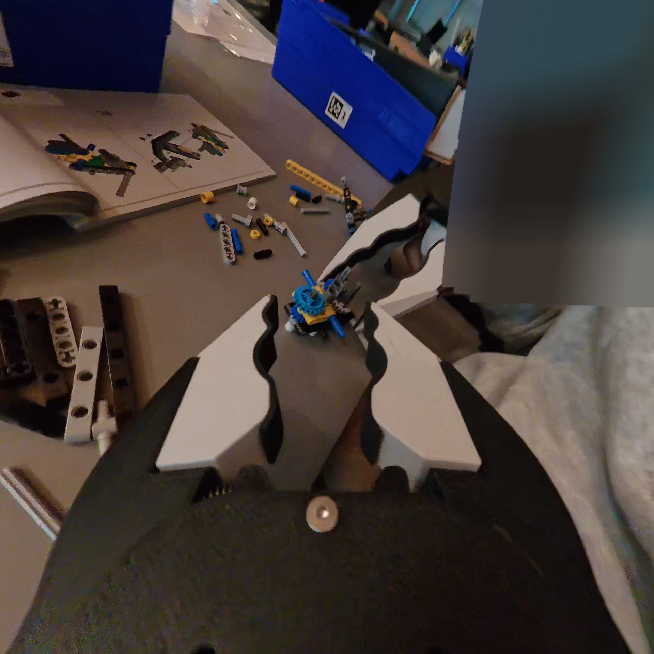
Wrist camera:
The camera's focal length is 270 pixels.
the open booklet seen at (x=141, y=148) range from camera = 21.8 centimetres.
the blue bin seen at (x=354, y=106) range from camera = 41.4 centimetres.
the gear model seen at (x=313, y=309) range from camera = 17.7 centimetres.
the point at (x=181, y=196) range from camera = 21.2 centimetres.
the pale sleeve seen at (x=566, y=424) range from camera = 17.0 centimetres.
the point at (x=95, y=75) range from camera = 22.1 centimetres.
